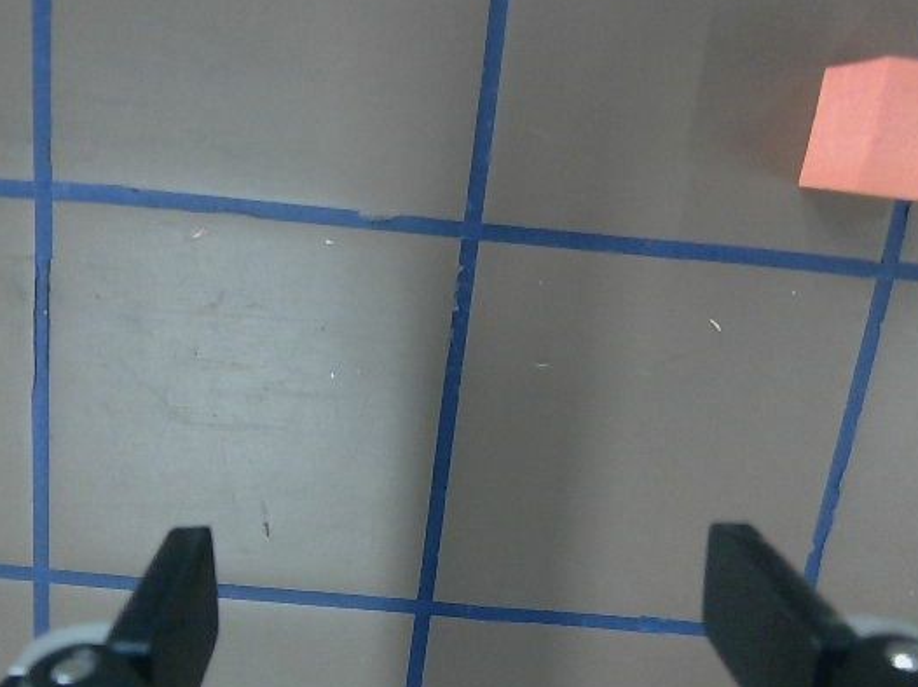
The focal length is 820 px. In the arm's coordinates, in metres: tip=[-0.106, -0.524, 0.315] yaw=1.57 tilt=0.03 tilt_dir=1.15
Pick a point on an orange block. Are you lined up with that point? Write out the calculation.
Orange block: pixel (876, 142)
Where the gripper would land: (418, 293)
Offset right in the picture: about 0.220 m
Offset up in the picture: about 0.078 m
Picture right, in the arm's axes = (cos(yaw), sin(yaw)) = (cos(1.57), sin(1.57)) = (0.001, 1.000)
Picture up, in the arm's axes = (-sin(yaw), cos(yaw)) = (-1.000, 0.001)
Move = offset right * picture right + offset up * picture up = 0.220 * (0.001, 1.000) + 0.078 * (-1.000, 0.001) = (-0.078, 0.220) m
Target = tip + move = (-0.106, -0.524) + (-0.078, 0.220) = (-0.184, -0.304) m
Length of the move = sqrt((-0.078)^2 + 0.220^2) = 0.233 m
Lined up (within 0.02 m)? 0.233 >= 0.02, so no
